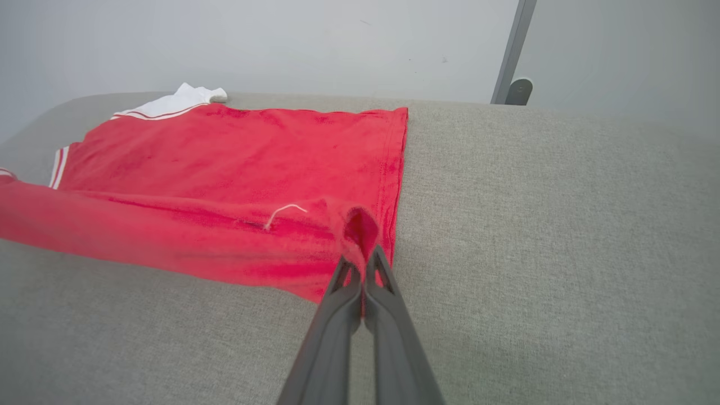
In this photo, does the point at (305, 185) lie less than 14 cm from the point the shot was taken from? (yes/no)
no
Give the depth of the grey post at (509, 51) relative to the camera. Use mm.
485 mm
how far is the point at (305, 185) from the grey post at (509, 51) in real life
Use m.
0.457 m
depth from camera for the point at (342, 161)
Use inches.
11.3 in
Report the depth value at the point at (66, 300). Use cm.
23.6 cm
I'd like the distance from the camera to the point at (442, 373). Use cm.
17.5 cm
